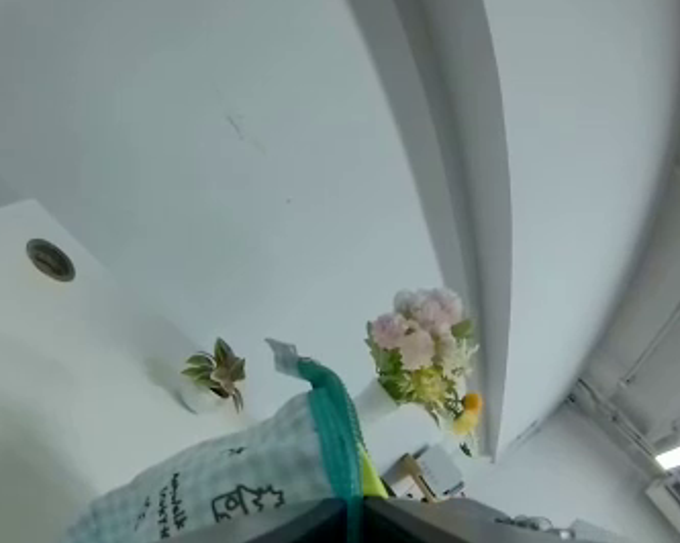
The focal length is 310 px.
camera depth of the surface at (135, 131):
43.4 centimetres
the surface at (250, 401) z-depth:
49.4 centimetres
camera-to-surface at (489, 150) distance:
65.1 centimetres
